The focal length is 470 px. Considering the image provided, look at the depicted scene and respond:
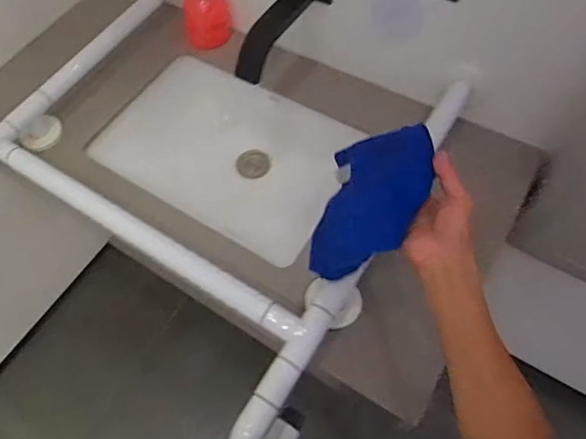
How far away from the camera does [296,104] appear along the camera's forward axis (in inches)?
37.24

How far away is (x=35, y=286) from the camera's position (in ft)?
4.50

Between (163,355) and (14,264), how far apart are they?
54.2cm

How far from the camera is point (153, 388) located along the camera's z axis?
145.9 cm

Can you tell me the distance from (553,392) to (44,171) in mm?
1466

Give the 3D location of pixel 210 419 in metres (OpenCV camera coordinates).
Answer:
(-0.266, 0.628, 1.455)

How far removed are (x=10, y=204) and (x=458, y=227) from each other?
1243 mm

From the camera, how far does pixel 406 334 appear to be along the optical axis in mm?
807

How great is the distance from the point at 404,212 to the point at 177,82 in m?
0.62

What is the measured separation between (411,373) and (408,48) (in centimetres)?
51.8

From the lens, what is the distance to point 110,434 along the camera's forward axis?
1.37m

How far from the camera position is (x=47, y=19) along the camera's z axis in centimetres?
95.7

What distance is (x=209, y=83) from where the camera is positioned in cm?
96.7

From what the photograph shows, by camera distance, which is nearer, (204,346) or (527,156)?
(527,156)

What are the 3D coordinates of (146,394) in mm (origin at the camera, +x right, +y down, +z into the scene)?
(-472, 558, 1449)

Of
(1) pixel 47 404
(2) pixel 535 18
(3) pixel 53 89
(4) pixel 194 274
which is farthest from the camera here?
(1) pixel 47 404

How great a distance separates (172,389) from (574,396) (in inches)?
45.77

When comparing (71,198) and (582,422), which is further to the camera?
(582,422)

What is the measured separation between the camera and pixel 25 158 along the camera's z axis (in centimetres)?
69.2

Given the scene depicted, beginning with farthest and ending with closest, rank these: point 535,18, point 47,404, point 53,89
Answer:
point 47,404 → point 53,89 → point 535,18

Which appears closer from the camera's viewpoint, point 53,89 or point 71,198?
point 71,198

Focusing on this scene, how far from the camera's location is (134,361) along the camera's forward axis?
57.93 inches

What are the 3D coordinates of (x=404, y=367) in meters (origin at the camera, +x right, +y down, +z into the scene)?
(0.174, 0.239, 0.787)
